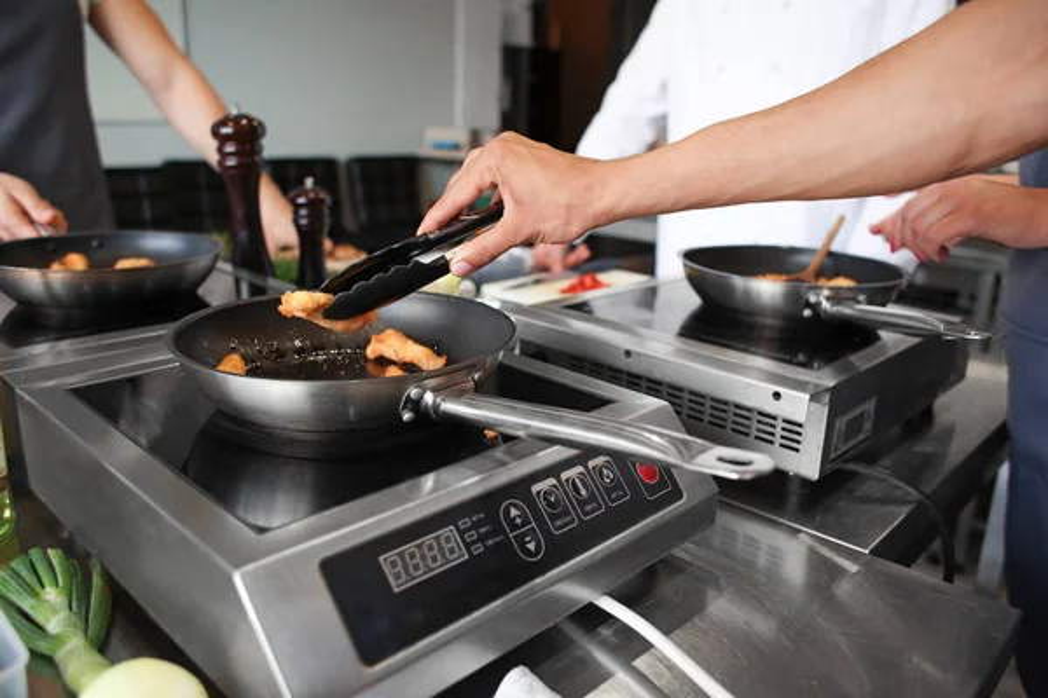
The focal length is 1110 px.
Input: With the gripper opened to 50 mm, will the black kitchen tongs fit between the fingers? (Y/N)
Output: Y
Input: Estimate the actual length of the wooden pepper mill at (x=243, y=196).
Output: 201 mm
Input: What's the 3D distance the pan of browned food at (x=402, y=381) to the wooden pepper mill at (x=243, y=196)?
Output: 563 mm
